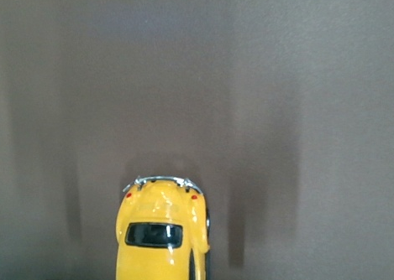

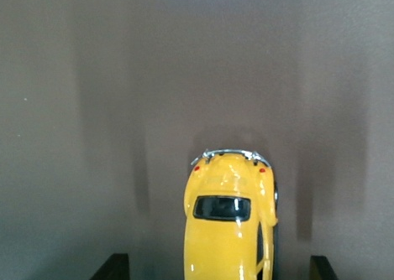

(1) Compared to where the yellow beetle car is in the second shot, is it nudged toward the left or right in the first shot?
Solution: Left
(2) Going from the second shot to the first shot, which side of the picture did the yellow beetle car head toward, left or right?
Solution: Left
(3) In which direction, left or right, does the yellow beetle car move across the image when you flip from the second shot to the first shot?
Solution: Left
